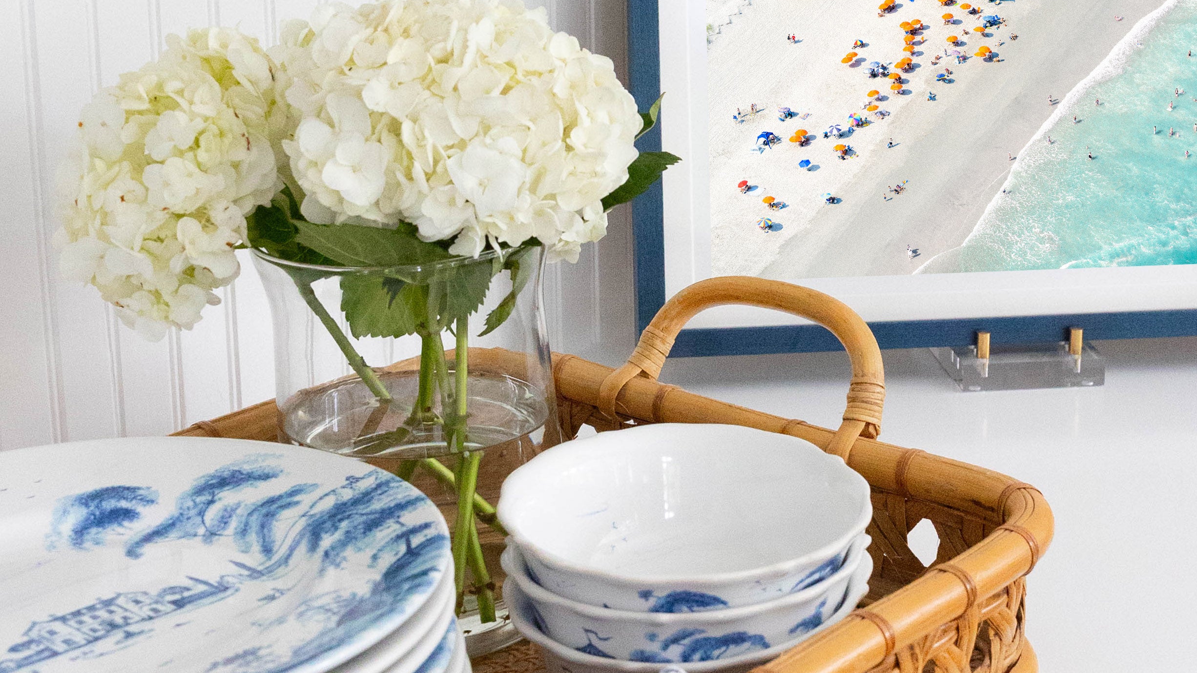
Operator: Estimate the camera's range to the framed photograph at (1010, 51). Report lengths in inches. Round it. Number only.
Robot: 54
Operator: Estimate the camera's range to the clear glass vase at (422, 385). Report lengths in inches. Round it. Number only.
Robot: 40
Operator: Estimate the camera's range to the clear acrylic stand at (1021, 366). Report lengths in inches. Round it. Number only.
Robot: 54
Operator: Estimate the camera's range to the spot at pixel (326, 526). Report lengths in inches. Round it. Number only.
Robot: 36
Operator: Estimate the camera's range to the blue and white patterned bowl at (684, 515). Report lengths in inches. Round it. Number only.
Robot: 40
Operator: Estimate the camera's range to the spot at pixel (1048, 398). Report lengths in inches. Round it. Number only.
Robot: 53
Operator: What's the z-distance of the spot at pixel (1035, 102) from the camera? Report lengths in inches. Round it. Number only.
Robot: 54
